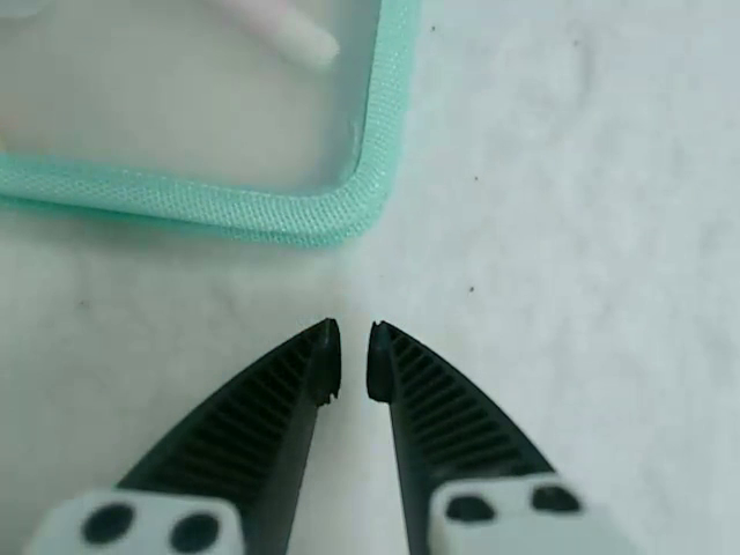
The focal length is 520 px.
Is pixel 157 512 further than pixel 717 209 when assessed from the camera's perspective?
No

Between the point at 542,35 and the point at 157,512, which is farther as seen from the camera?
the point at 542,35

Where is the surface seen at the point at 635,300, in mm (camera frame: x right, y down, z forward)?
(87, 8, 179)

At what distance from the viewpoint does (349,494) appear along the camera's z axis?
163mm

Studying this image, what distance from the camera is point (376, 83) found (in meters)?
0.17

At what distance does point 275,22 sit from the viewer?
0.549 ft

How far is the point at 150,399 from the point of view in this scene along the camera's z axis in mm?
163

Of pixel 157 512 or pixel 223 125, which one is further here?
pixel 223 125

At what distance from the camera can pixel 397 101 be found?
16.7 centimetres

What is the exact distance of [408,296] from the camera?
0.17 meters

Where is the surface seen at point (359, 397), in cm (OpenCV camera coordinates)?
(-0.7, 3.8, 16.7)

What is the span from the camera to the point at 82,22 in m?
0.17

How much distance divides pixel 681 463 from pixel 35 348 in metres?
0.21

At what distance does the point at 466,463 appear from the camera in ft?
0.29

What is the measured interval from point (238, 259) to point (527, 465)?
0.376ft

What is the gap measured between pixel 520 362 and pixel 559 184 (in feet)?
0.21

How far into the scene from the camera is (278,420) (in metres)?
0.10

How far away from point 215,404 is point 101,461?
83 mm

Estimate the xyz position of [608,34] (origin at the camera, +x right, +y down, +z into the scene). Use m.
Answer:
(0.082, -0.088, 0.189)

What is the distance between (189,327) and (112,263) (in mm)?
32
